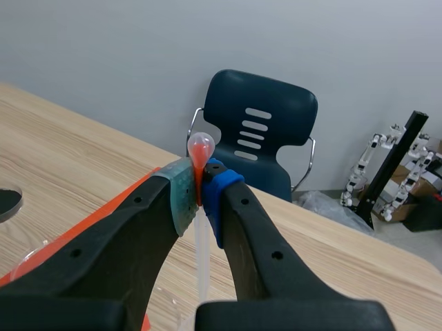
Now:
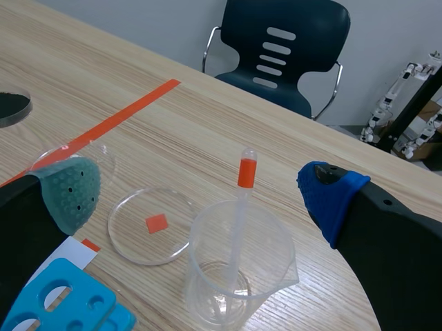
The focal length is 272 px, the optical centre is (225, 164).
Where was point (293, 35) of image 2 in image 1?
[269, 114]
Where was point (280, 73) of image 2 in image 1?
[259, 147]
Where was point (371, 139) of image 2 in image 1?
[350, 203]
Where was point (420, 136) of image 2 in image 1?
[395, 199]
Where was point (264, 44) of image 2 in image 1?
[244, 122]
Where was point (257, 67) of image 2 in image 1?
[238, 141]
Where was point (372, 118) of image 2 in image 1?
[349, 183]
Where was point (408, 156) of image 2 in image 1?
[387, 218]
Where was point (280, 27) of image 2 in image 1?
[257, 108]
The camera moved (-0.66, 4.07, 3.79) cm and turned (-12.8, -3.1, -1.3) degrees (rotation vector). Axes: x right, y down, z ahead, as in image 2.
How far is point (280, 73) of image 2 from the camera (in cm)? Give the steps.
Same point in image 1: (259, 147)
Lens distortion: small
With the camera's turn undone = (259, 147) rotated by (12.8, 3.1, 1.3) degrees = (277, 85)
Shift in y = 85 - 73 = 12 px
Pixels from centre = 85 - 164 = -79 px
Depth = (focal length · move down - pixels from centre · move ahead) / shift = (272 · 4.07 - (-79) · 3.79) / 12 = (1107.04 - (-299.41)) / 12 = 1406.45 / 12 = 117.2 cm
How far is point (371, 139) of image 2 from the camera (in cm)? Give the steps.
Same point in image 1: (350, 203)
Lens distortion: small
With the camera's turn undone = (350, 203) rotated by (12.8, 3.1, 1.3) degrees = (367, 145)
Shift in y = 145 - 139 = 6 px, too small to triangulate
Estimated depth ≈ 174.4 cm
